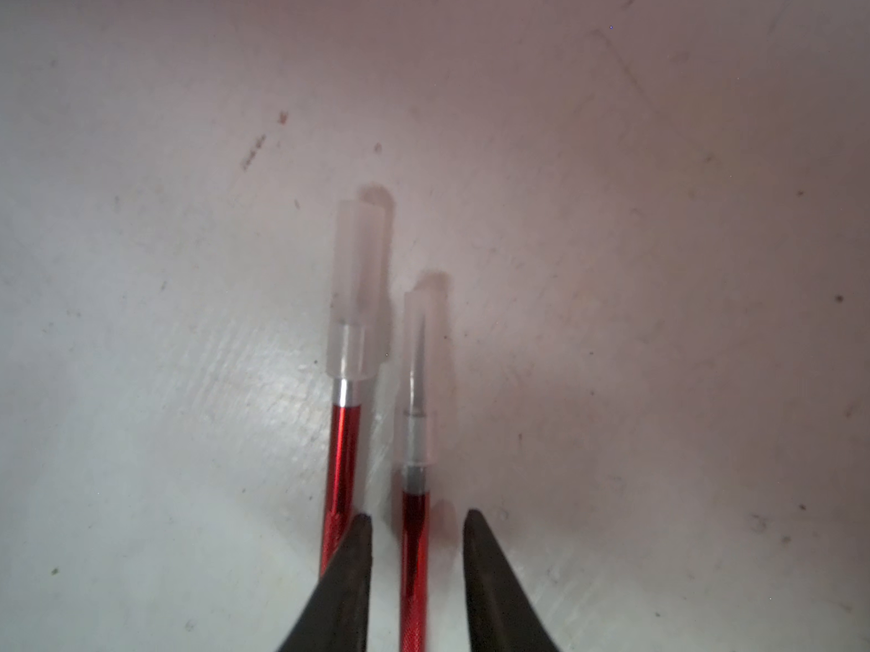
- side offset the translucent protective cap at (x=363, y=218): 1.6cm to the left
- axial distance tip to the translucent protective cap at (x=363, y=218): 3.6cm
- up-down alignment to the translucent protective cap at (x=363, y=218), tool frame: 6.7cm up
